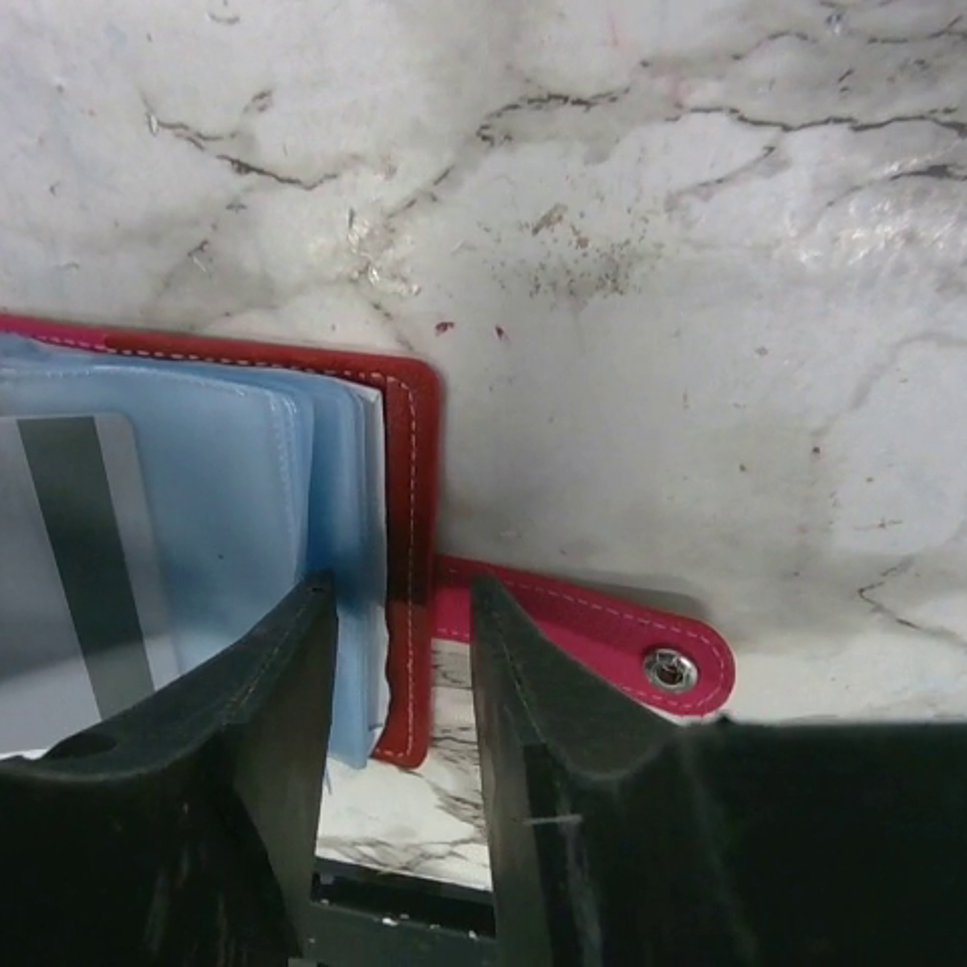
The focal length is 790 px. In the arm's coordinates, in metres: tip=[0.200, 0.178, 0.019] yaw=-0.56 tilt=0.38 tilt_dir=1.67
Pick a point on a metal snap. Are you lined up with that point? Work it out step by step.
Metal snap: pixel (669, 669)
Going straight down, the gripper lands at: (407, 576)
Error right in the image: about 0.051 m
Error up in the image: about -0.014 m
Image right, in the arm's axes = (cos(yaw), sin(yaw)) = (cos(-0.56), sin(-0.56)) = (0.847, -0.531)
Image up, in the arm's axes = (-sin(yaw), cos(yaw)) = (0.531, 0.847)
Move = error right * image right + error up * image up = 0.051 * (0.847, -0.531) + (-0.014) * (0.531, 0.847) = (0.036, -0.039) m
Target = tip + move = (0.200, 0.178) + (0.036, -0.039) = (0.236, 0.139) m
Distance to move = sqrt(0.036^2 + (-0.039)^2) = 0.053 m
Lined up (within 0.02 m)? 0.053 >= 0.02, so no
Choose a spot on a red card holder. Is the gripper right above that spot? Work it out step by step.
Red card holder: pixel (607, 633)
Going straight down, the gripper lands at: (407, 576)
Error right in the image: about 0.039 m
Error up in the image: about -0.007 m
Image right, in the arm's axes = (cos(yaw), sin(yaw)) = (cos(-0.56), sin(-0.56)) = (0.847, -0.531)
Image up, in the arm's axes = (-sin(yaw), cos(yaw)) = (0.531, 0.847)
Move = error right * image right + error up * image up = 0.039 * (0.847, -0.531) + (-0.007) * (0.531, 0.847) = (0.029, -0.027) m
Target = tip + move = (0.200, 0.178) + (0.029, -0.027) = (0.229, 0.151) m
Distance to move = sqrt(0.029^2 + (-0.027)^2) = 0.040 m
Lined up (within 0.02 m)? 0.040 >= 0.02, so no
